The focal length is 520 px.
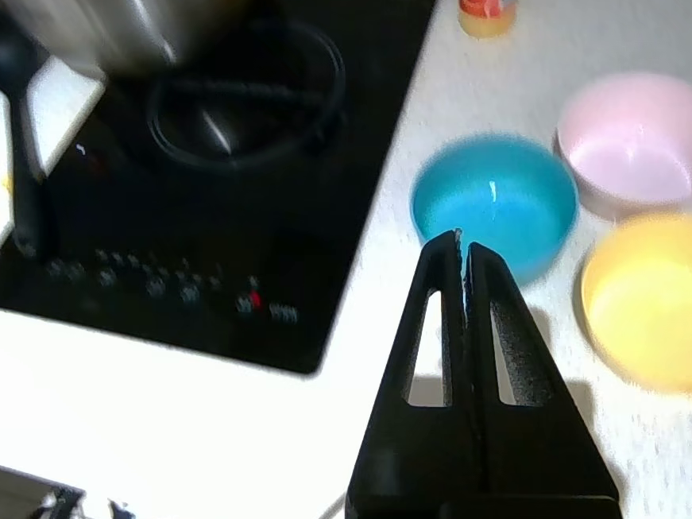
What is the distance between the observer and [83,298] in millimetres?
431

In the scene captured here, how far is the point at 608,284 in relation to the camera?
1.175ft

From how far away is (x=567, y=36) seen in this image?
1.568 feet

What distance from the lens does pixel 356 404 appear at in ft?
1.160

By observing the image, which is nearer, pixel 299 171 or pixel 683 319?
pixel 683 319

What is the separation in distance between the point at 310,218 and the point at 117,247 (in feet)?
0.527

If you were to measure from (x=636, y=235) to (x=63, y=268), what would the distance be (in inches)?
17.61

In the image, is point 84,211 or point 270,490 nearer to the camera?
point 270,490

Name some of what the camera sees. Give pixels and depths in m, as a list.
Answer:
- pink bowl [644, 145]: 0.399 m
- black hob [214, 172]: 0.468 m
- blue bowl [495, 201]: 0.391 m

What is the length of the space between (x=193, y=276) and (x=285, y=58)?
23.9 cm

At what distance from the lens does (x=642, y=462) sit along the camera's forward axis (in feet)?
0.980

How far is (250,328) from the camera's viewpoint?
1.282 feet

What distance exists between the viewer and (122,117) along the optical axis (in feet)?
1.714

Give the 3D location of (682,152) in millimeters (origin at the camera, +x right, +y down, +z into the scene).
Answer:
(267, -85, 383)

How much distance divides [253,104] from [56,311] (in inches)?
9.46

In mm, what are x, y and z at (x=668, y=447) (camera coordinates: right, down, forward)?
(202, 118, 299)

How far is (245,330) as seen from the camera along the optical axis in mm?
391
